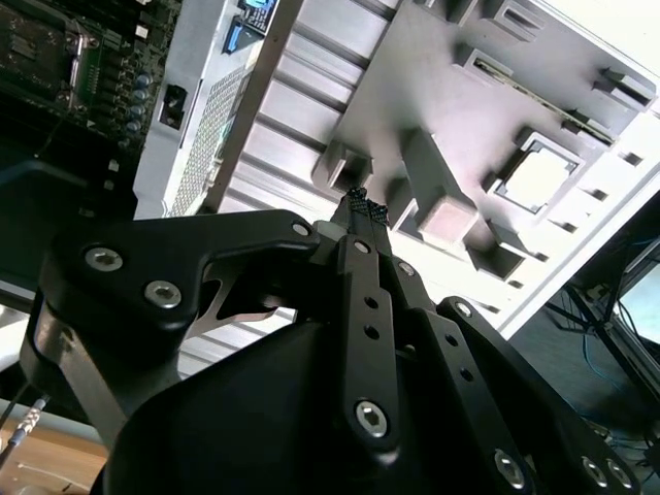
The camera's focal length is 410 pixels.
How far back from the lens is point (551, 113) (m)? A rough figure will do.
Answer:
approx. 0.34m
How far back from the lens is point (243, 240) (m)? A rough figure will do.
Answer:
approx. 0.10m
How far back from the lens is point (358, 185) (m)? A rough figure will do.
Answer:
approx. 0.35m
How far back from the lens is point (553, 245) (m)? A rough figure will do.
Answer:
approx. 0.42m
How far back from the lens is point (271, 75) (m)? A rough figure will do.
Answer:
approx. 0.32m
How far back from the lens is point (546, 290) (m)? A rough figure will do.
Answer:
approx. 0.44m
